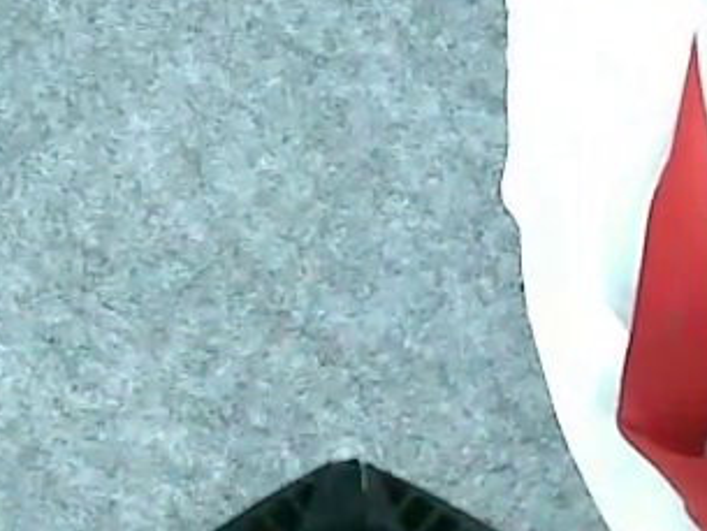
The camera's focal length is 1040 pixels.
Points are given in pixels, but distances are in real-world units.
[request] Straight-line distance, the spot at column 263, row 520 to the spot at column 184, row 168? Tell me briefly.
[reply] About 4.7in, straight-line.
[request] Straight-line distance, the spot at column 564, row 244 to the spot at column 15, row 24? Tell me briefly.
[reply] About 4.8in, straight-line.
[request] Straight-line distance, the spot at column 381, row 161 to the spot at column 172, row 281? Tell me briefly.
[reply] About 2.1in, straight-line.
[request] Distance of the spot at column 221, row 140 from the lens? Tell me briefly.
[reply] Somewhere near 8.7in.
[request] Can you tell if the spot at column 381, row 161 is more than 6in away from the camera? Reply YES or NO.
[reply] YES
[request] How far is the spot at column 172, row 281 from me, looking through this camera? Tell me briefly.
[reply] The spot at column 172, row 281 sits about 9.0in away.
